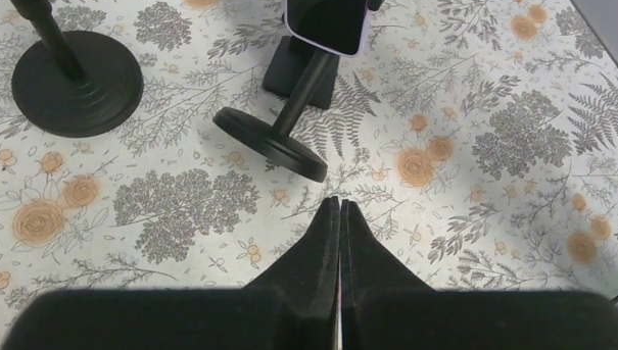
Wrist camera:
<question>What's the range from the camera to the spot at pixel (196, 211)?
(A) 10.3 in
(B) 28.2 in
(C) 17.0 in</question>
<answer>(C) 17.0 in</answer>
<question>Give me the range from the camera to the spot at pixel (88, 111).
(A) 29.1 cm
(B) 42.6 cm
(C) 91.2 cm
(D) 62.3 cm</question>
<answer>(B) 42.6 cm</answer>
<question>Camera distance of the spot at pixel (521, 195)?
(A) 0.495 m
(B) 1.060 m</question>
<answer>(A) 0.495 m</answer>
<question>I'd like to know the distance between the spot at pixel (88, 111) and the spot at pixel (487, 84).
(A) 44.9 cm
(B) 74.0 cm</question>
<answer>(A) 44.9 cm</answer>
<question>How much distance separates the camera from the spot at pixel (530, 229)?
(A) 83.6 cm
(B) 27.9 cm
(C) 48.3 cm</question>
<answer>(C) 48.3 cm</answer>
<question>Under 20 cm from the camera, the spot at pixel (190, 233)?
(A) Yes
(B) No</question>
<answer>(B) No</answer>
